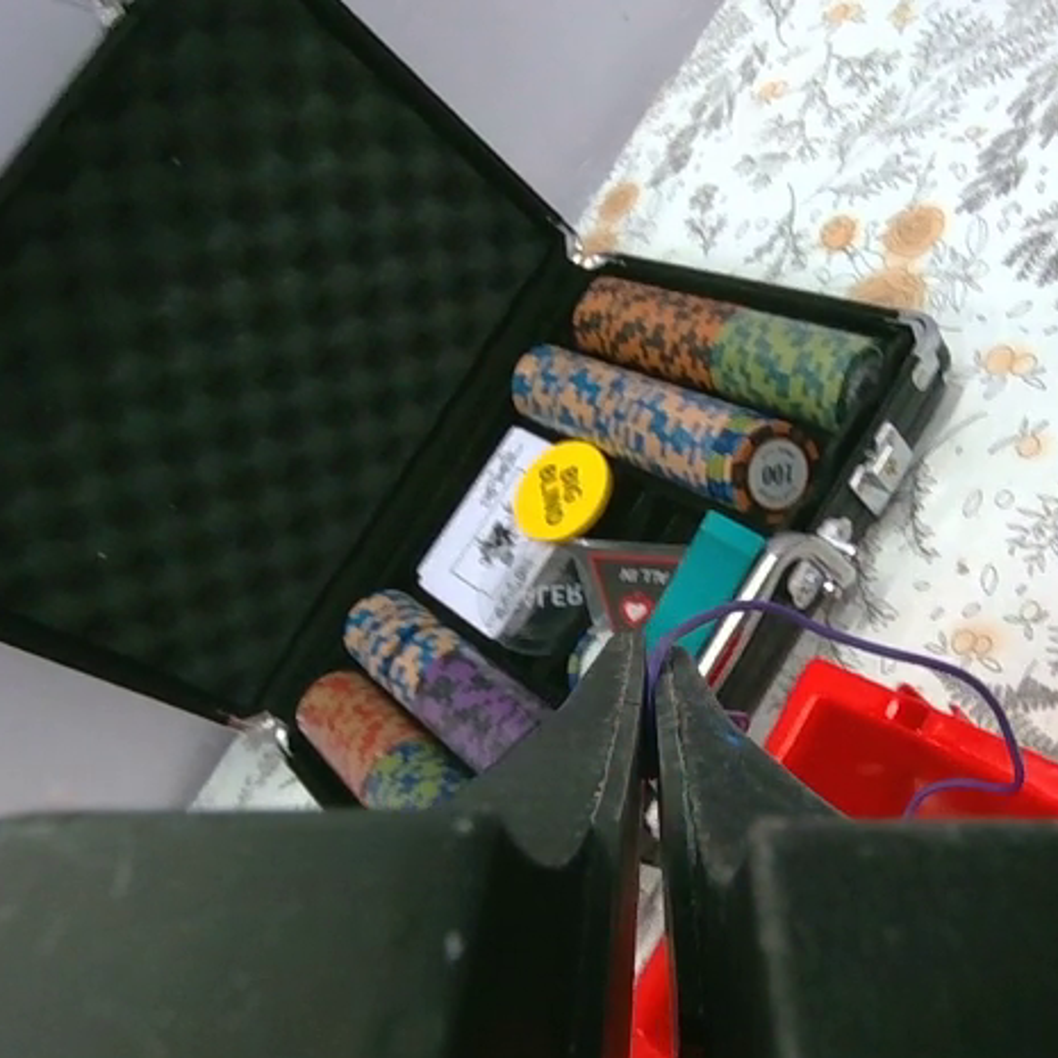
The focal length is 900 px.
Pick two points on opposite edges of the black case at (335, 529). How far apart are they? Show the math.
Physical span: about 29.6 cm
Edges: (234, 719), (522, 184)
Span in pixels = sqrt((522 - 234)^2 + (719 - 184)^2) = 608 px
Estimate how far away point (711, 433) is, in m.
0.351
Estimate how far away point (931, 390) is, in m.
0.340
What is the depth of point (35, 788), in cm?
45.2
